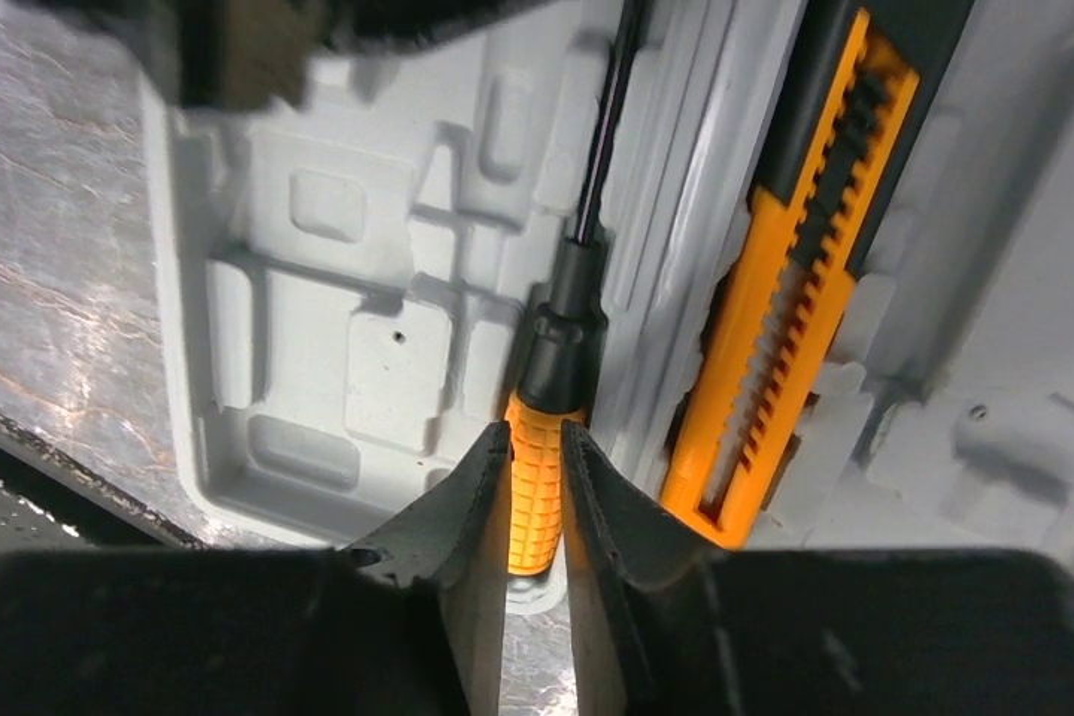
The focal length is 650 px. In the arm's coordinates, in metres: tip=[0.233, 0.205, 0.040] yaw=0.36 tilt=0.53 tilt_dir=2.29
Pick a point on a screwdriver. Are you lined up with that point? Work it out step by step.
Screwdriver: at (551, 396)
Spot straight below the gripper: (544, 416)
Error right in the image ≈ 0.001 m
Error up in the image ≈ 0.005 m
Image right, in the arm's axes = (cos(yaw), sin(yaw)) = (cos(0.36), sin(0.36)) = (0.936, 0.352)
Image up, in the arm's axes = (-sin(yaw), cos(yaw)) = (-0.352, 0.936)
Move = error right · image right + error up · image up = 0.001 · (0.936, 0.352) + 0.005 · (-0.352, 0.936) = (-0.001, 0.005) m
Target = tip + move = (0.233, 0.205) + (-0.001, 0.005) = (0.232, 0.210) m
Length of the move = √((-0.001)² + 0.005²) = 0.005 m
Lined up (within 0.02 m)? 0.005 < 0.02, so yes
